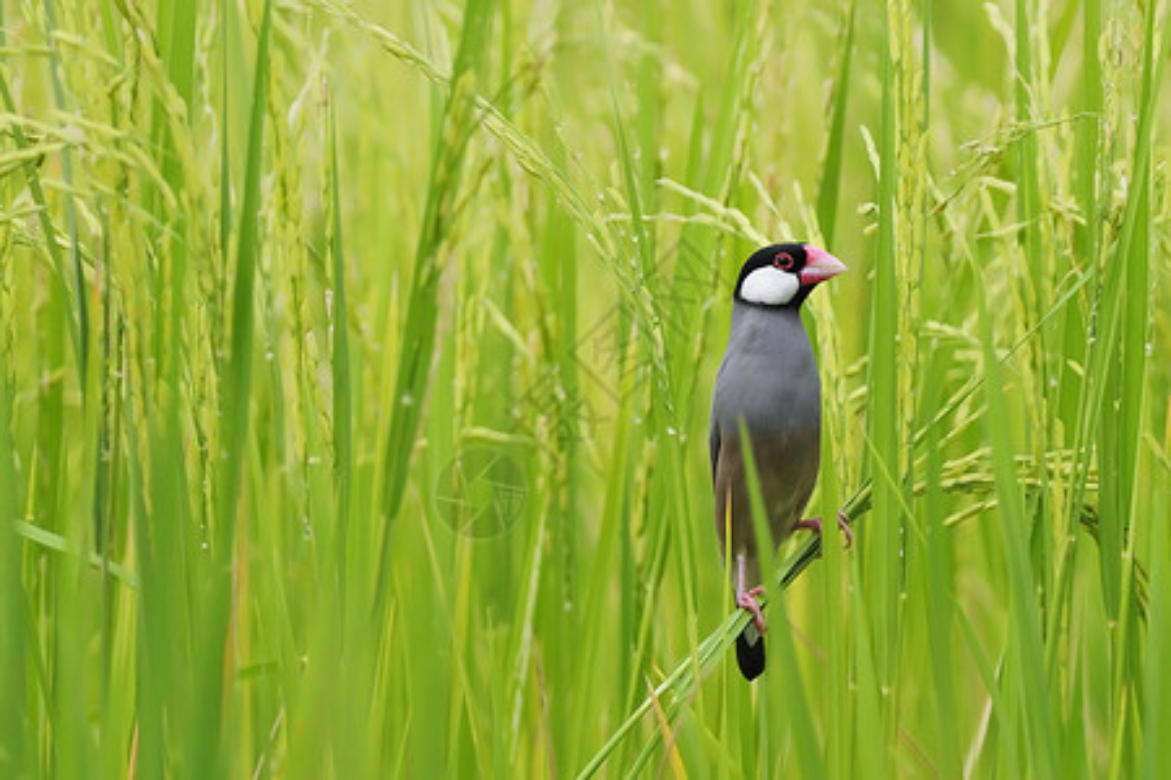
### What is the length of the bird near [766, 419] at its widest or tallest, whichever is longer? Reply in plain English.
The span of the bird near [766, 419] along its longest direction is 14.0 cm.

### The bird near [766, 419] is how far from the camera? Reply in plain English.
Along the camera's viewing axis, the bird near [766, 419] is 86.9 cm out.

